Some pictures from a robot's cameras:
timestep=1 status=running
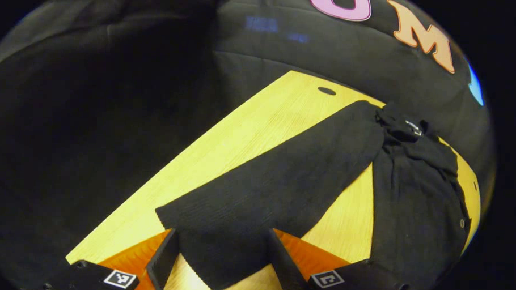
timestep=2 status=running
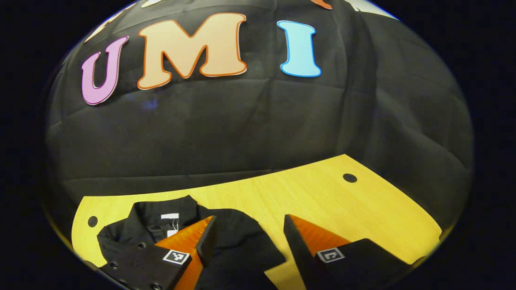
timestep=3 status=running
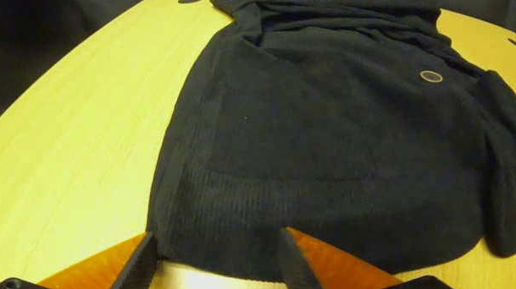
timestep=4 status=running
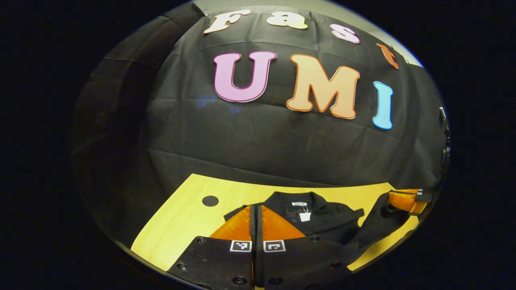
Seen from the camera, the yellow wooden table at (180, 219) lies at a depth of 23.8 centimetres.
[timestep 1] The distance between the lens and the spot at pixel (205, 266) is 9.3 centimetres.
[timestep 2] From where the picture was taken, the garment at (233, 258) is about 17.8 centimetres away.
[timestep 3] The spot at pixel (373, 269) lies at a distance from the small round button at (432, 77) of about 25.1 centimetres.
